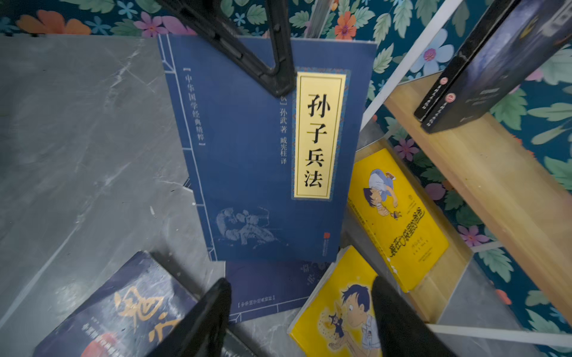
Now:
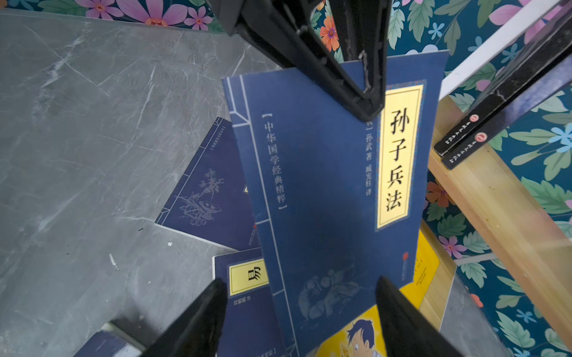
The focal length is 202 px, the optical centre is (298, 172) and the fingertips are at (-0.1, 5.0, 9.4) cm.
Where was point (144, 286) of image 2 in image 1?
[173, 232]
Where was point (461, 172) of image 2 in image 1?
[444, 137]
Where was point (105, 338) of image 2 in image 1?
[144, 258]
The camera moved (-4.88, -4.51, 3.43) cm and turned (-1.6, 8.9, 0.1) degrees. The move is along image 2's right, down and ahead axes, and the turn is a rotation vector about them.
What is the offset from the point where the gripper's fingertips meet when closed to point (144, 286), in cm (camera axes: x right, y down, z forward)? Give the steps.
Match in image 1: (173, 232)
Lens distortion: small
Corrected for the turn = (173, 232) rotated by (1.6, -8.9, -0.1) degrees = (126, 233)
Shift in y = 233 - 286 = -53 px
Pixels from centre = 233 - 172 = 61 px
Depth = (focal length × move down - pixels from centre × move ahead) / shift = (202 × (-4.51) - 61 × 3.43) / (-53) = (-911.02 - 209.23) / (-53) = -1120.25 / (-53) = 21.1 cm
Right of the camera ≈ -16.3 cm
Down from the camera ≈ 11.3 cm
From the fingertips = (right, down, depth) - fingertips = (-16.3, 11.3, 21.1) - (-0.1, 5.0, 9.4) = (-16.2, 6.3, 11.7) cm
Between the fingers? no
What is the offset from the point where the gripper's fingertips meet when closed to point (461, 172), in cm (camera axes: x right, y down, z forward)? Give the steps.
Match in image 1: (444, 137)
Lens distortion: small
Corrected for the turn = (444, 137) rotated by (1.6, -8.9, -0.1) degrees = (401, 134)
Shift in x = 401 - 461 = -60 px
Pixels from centre = 401 - 298 = 103 px
Depth = (focal length × move right - pixels from centre × move ahead) / shift = (202 × (-4.88) - 103 × 3.43) / (-60) = (-985.76 - 353.29) / (-60) = -1339.05 / (-60) = 22.3 cm
Right of the camera ≈ 17.8 cm
Down from the camera ≈ 0.1 cm
From the fingertips = (right, down, depth) - fingertips = (17.8, 0.1, 22.3) - (-0.1, 5.0, 9.4) = (17.9, -4.9, 12.9) cm
Between the fingers? no
